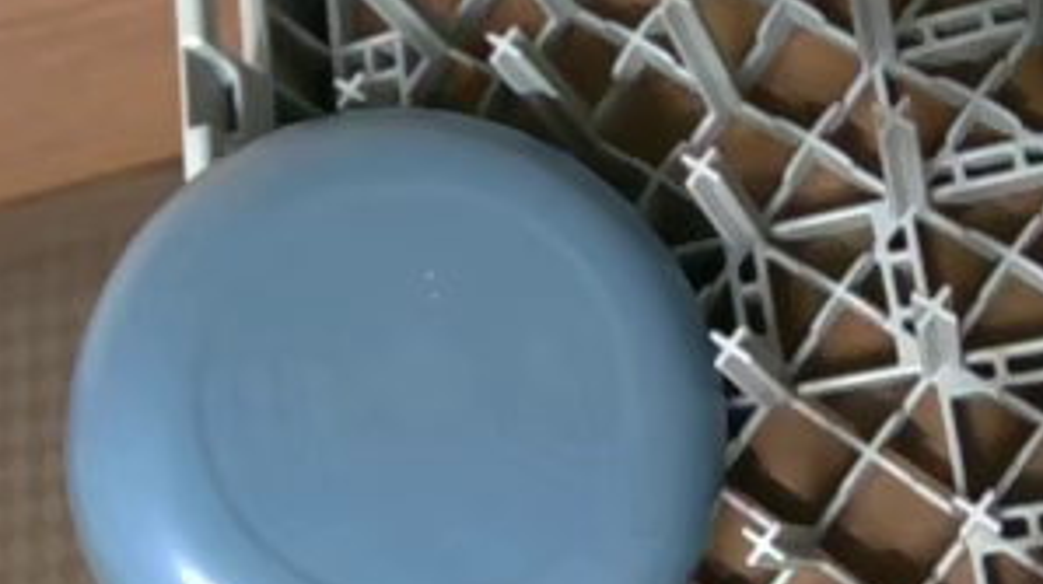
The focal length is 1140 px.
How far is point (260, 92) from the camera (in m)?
0.40
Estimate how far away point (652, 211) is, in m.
0.40
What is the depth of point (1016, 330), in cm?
36.1
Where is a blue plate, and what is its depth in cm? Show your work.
Location: (400, 400)
Opposite edges: (71, 435), (722, 435)
Size in the image = 722 - 71 = 651 px
Real size ≈ 17.9 cm
Distance from the camera = focal length · real size / size in the image = 1140 · 17.9 / 651 = 31.3 cm
